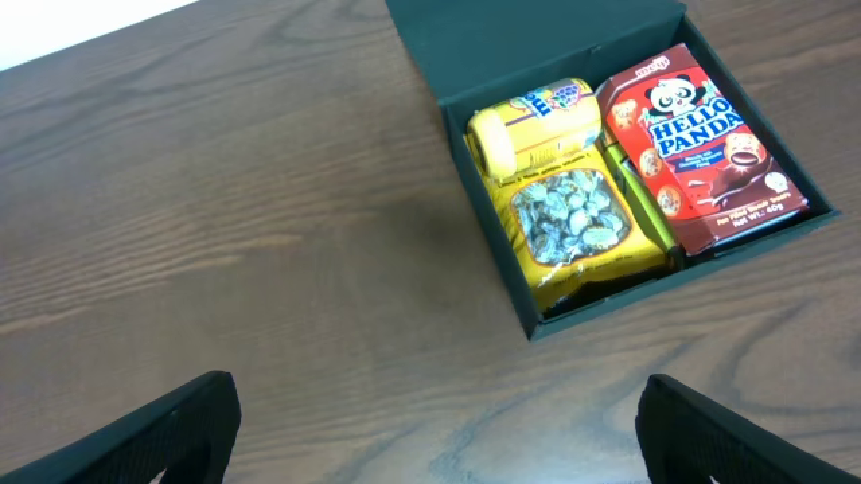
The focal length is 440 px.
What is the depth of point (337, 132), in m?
0.434
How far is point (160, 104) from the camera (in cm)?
48.2
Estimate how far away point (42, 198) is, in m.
0.466
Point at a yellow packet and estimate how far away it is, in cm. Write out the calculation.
Position in the image: (581, 244)
Edge pixels: (552, 166), (601, 279)
Span in pixels = √((601 − 552)² + (279 − 166)²) = 123 px
Actual span ≈ 9.8 cm
Depth = focal length × actual span / span in pixels = 440 × 9.8 / 123 = 35.1 cm
